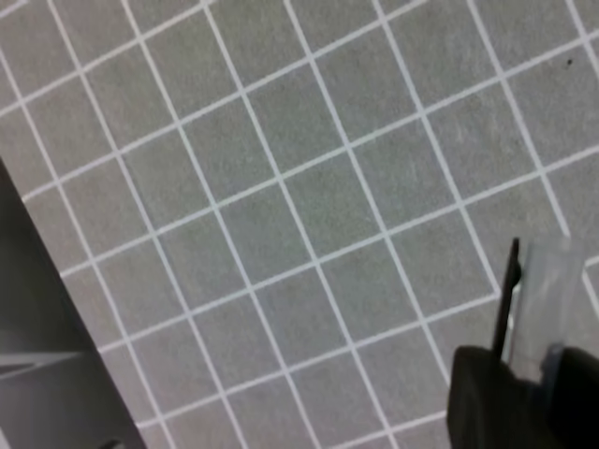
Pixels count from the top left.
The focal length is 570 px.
<question>I want to know how far the spot at pixel (403, 188) is from the camera. Report lengths in centimeters.</question>
<answer>28.4 cm</answer>
<question>depth from camera for the spot at pixel (403, 417)
Report lengths in centimeters.</question>
<answer>30.0 cm</answer>
<question>Which is closer to where the photo was taken from, the spot at pixel (578, 331) or the spot at pixel (138, 360)?</question>
<answer>the spot at pixel (578, 331)</answer>
